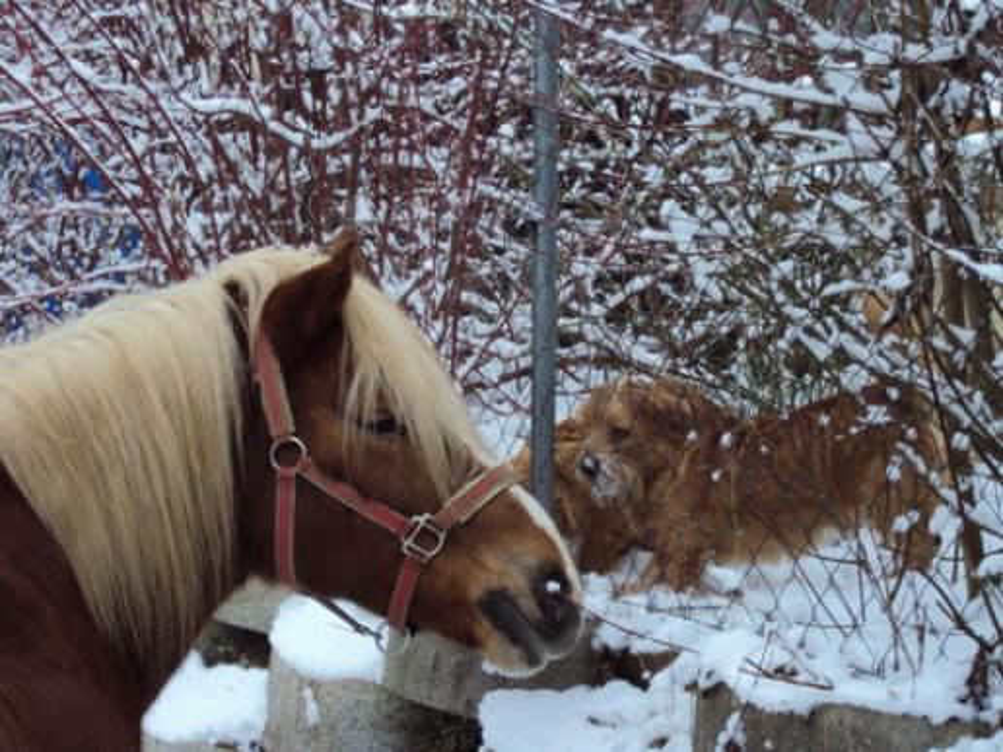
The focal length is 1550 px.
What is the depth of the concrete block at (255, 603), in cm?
575.0
